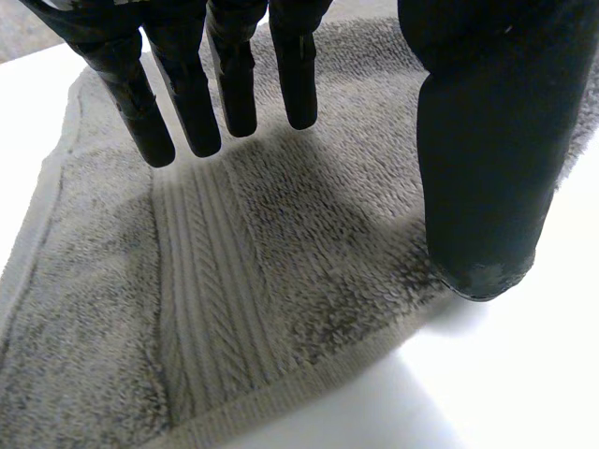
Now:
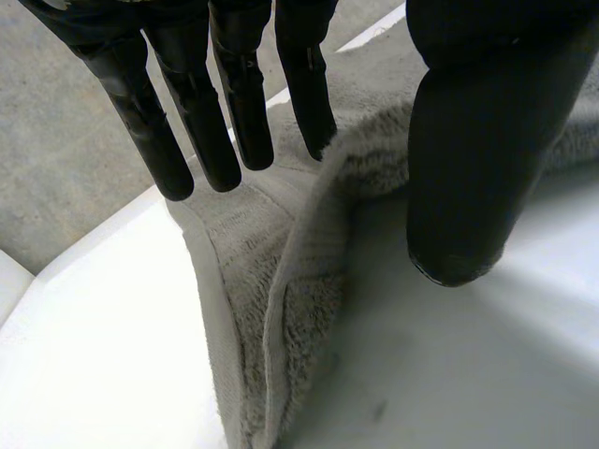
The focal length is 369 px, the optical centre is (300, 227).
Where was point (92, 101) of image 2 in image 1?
out of view
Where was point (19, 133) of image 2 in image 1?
out of view
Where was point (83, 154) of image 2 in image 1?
out of view
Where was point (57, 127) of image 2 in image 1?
out of view
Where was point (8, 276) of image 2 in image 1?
out of view
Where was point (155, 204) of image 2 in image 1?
[5, 80]
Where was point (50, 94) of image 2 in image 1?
out of view
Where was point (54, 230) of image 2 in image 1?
out of view
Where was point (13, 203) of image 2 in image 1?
out of view
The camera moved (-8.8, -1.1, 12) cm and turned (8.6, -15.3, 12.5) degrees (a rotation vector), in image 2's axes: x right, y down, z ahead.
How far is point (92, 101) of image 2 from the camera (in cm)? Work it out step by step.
Match in image 1: out of view, so can't triangulate
Depth: about 55.4 cm
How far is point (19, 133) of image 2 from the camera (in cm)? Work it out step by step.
Match in image 1: out of view, so can't triangulate
Depth: about 53.4 cm
